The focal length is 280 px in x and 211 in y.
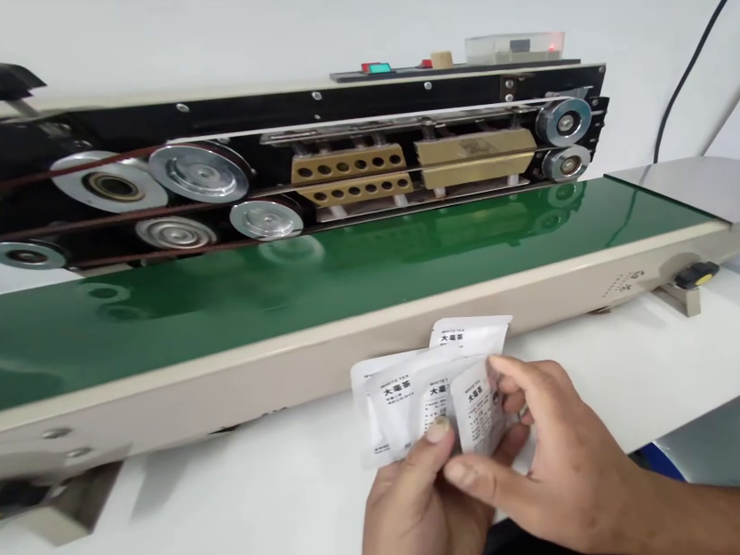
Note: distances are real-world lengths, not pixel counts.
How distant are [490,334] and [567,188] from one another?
248 millimetres

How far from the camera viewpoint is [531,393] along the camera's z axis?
0.491 ft

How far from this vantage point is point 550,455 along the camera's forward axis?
130 mm

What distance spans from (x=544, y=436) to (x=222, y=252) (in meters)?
0.317

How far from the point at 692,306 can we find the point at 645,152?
501 millimetres

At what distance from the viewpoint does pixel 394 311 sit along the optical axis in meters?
0.176

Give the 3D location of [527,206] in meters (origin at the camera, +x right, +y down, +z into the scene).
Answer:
(0.175, -0.112, 0.292)

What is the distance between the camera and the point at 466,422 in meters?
0.163

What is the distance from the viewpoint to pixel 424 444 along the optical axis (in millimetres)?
163

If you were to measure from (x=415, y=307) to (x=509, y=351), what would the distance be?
6.21 inches

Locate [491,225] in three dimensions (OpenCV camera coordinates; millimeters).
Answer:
(138, -84, 312)

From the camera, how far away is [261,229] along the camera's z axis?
11.41 inches

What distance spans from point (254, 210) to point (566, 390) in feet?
0.999

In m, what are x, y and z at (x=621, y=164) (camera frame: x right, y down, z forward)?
(0.490, -0.312, 0.445)

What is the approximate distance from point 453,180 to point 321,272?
7.31 inches

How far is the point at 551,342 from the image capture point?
0.817ft

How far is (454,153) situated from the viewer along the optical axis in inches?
9.57

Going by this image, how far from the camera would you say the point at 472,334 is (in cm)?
18.7
